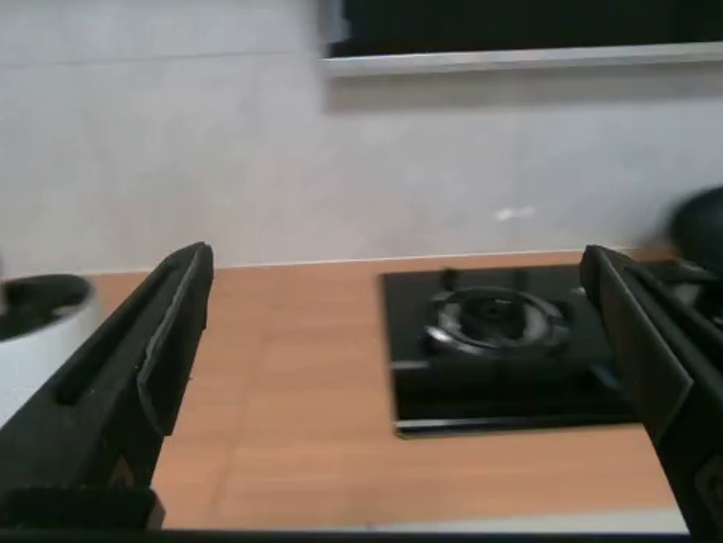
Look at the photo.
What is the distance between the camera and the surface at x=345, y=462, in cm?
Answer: 53.3cm
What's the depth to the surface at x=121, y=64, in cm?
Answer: 75.3cm
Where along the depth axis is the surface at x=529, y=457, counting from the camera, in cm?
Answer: 53.5cm
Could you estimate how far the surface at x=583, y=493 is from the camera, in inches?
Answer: 19.6in
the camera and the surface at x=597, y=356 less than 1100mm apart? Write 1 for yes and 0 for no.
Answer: 1
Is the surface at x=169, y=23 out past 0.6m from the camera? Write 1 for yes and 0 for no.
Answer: 1
